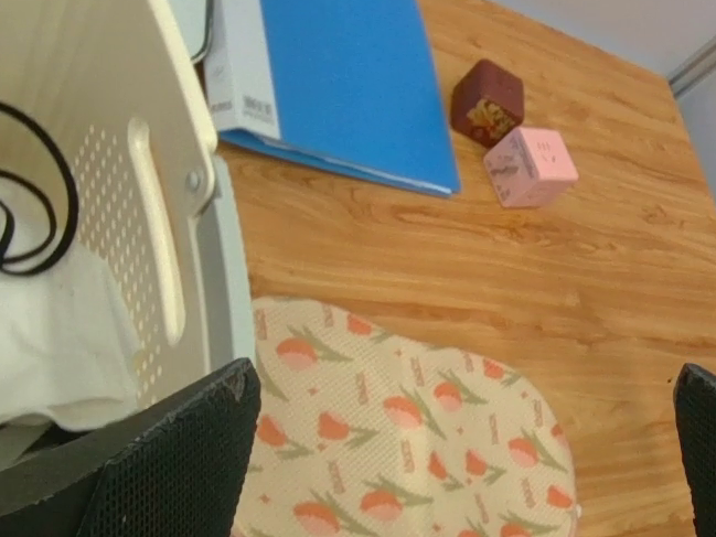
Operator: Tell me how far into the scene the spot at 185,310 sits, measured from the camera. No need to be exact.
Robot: The depth is 13 in.
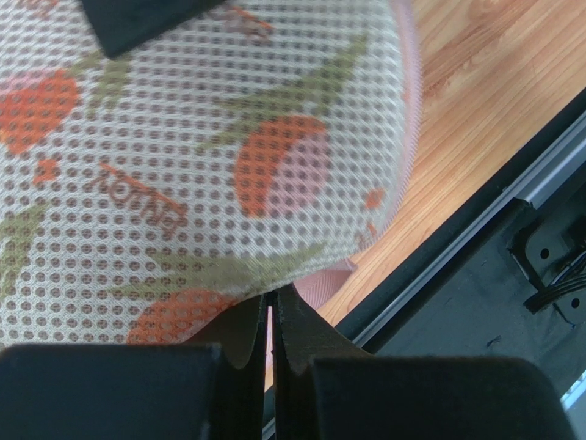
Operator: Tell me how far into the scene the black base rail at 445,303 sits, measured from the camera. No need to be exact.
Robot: The depth is 9 in.
